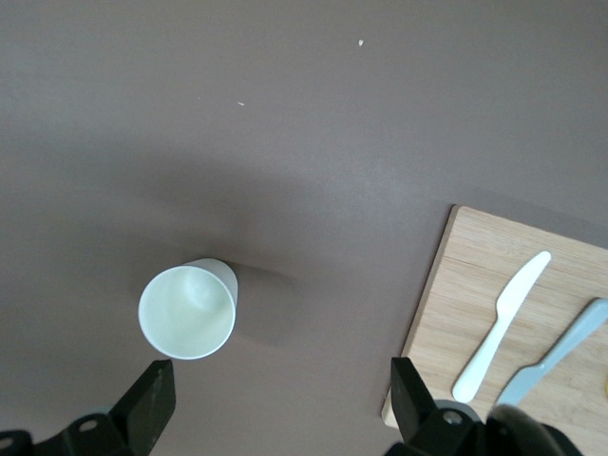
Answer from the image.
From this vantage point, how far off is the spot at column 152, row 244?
35.8 centimetres
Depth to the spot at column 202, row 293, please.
36.3 centimetres
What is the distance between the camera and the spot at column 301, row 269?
36.5 centimetres
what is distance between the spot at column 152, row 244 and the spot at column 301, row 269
14.8 centimetres
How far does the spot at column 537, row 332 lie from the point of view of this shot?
36.6 centimetres
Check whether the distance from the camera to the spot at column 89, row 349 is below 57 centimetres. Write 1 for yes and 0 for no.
1
